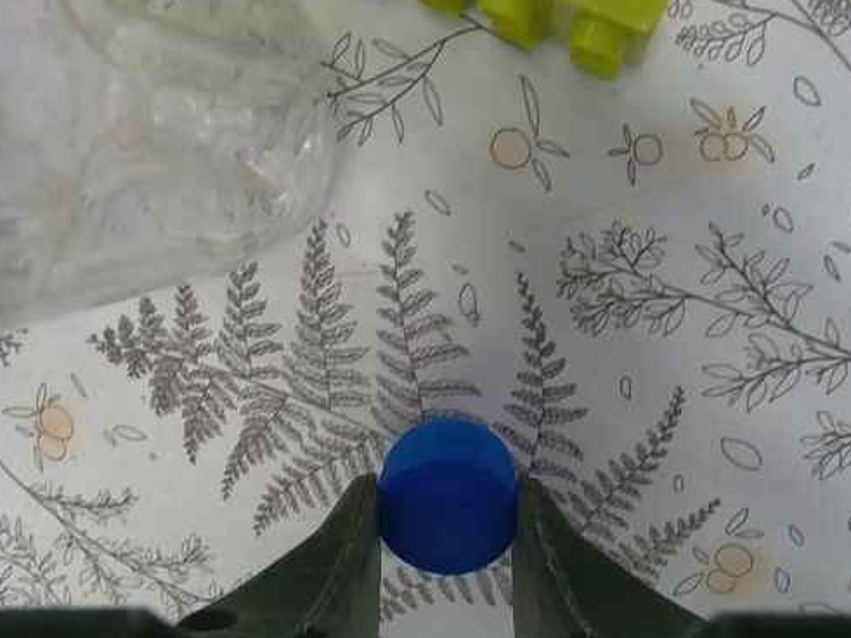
I need the distance between the fingertips and the blue cap. Answer in meters.
Answer: 0.021
